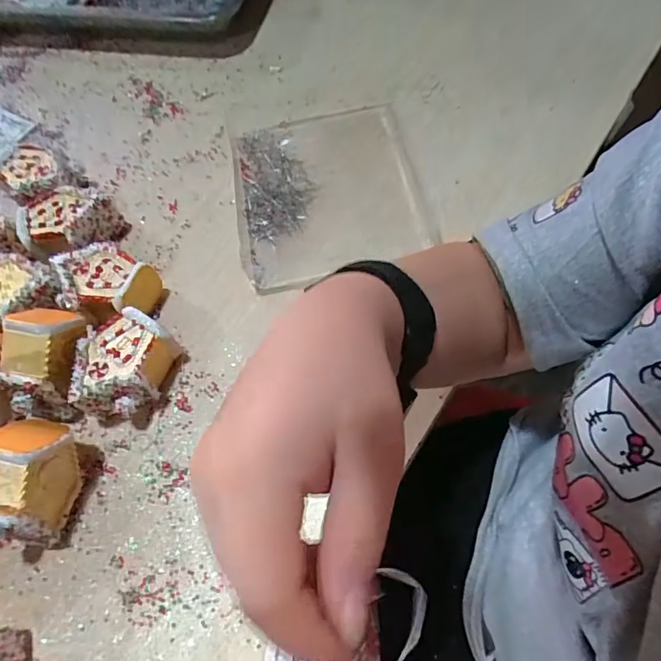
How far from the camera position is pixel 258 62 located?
0.578 meters

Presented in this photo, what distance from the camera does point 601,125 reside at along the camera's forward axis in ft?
1.625

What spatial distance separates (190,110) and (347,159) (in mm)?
199

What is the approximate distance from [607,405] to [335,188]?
0.332 metres

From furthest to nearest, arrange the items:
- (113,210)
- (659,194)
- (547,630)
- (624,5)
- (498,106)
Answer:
1. (624,5)
2. (498,106)
3. (113,210)
4. (547,630)
5. (659,194)

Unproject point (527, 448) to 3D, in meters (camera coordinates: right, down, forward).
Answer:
(0.167, 0.101, 0.415)

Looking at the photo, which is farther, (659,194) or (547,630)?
(547,630)

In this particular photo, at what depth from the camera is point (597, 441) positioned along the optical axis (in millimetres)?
243

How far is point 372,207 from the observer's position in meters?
0.479

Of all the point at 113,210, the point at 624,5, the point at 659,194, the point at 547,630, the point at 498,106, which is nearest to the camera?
the point at 659,194

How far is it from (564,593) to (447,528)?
11.7 centimetres

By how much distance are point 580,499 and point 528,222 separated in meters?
0.163

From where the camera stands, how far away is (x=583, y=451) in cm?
25.0

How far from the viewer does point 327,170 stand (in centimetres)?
49.4

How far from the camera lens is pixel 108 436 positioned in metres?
0.384

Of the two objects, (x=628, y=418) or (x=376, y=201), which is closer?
(x=628, y=418)

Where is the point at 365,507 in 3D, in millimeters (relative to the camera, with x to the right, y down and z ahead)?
(11, 55, 149)

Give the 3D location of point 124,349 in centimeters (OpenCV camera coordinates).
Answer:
(-15.8, 1.5, 37.0)

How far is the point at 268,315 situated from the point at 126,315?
0.378 ft

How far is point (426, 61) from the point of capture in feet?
1.828

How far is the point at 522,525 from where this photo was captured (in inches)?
13.64

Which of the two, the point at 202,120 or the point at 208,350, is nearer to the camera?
the point at 208,350

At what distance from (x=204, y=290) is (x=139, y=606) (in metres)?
0.253
